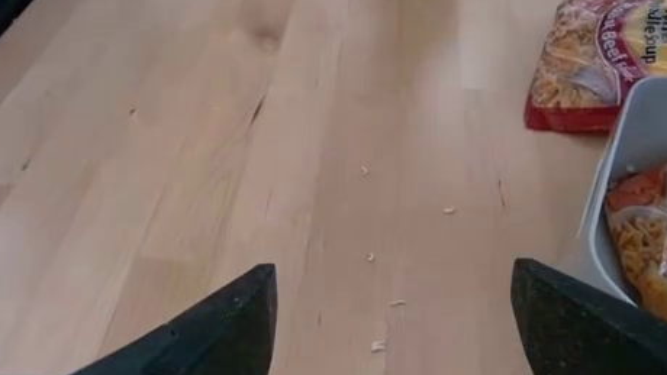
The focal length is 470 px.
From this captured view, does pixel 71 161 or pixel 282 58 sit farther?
pixel 282 58

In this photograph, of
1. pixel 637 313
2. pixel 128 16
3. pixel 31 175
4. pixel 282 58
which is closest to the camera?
pixel 637 313

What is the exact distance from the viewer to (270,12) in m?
0.410

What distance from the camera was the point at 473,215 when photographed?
0.275m

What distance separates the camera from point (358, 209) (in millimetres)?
280

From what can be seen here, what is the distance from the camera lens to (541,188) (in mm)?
286

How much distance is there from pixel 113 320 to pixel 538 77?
30.9 cm

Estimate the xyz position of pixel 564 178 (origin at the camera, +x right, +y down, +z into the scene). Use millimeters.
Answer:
(145, -5, 290)

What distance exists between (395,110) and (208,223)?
14.9 cm

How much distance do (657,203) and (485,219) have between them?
3.38 inches

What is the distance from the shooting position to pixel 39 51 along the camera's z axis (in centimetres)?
38.4

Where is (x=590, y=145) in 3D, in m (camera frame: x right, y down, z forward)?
(0.170, -0.028, 0.307)

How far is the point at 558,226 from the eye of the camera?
0.880 ft

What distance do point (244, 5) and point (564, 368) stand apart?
15.95 inches

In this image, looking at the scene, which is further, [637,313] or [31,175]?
[31,175]

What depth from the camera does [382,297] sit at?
0.244 m

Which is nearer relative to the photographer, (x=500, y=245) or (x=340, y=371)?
(x=340, y=371)

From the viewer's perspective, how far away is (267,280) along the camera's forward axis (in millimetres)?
96

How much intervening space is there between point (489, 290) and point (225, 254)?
145mm

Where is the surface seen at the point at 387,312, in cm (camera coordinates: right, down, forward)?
(2.8, 6.4, 23.9)

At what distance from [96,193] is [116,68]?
12.3 centimetres

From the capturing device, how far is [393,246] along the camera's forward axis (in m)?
0.263

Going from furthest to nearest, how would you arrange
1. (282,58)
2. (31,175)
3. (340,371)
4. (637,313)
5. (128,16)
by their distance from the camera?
(128,16) → (282,58) → (31,175) → (340,371) → (637,313)
